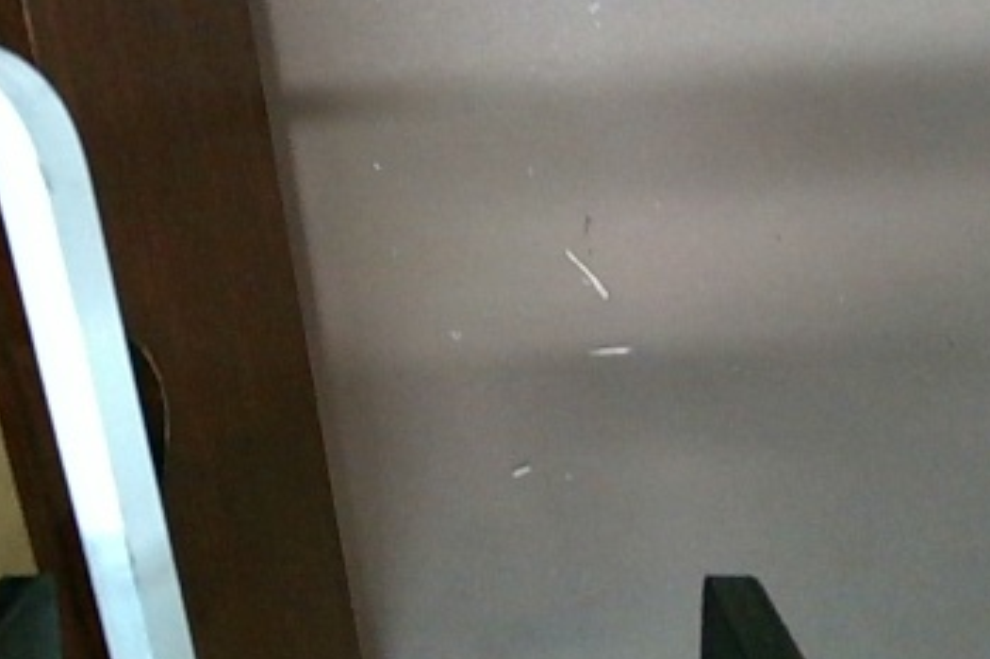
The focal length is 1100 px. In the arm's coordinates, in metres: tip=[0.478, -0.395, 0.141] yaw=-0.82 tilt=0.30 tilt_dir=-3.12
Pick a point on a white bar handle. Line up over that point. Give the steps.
White bar handle: at (77, 321)
Spot straight below the gripper: (519, 250)
Offset right in the picture ≈ -0.040 m
Offset up in the picture ≈ 0.047 m (as if seen from straight overhead; perspective puts the point's pixel below the landing spot)
Picture right, in the arm's axes = (cos(yaw), sin(yaw)) = (cos(-0.82), sin(-0.82)) = (0.682, -0.731)
Picture up, in the arm's axes = (-sin(yaw), cos(yaw)) = (0.731, 0.682)
Move = offset right × picture right + offset up × picture up = -0.040 × (0.682, -0.731) + 0.047 × (0.731, 0.682) = (0.007, 0.061) m
New position = tip + move = (0.478, -0.395) + (0.007, 0.061) = (0.485, -0.334) m
Distance to move = √(0.007² + 0.061²) = 0.061 m
Already lined up (within 0.02 m)? 0.061 ≥ 0.02, so no
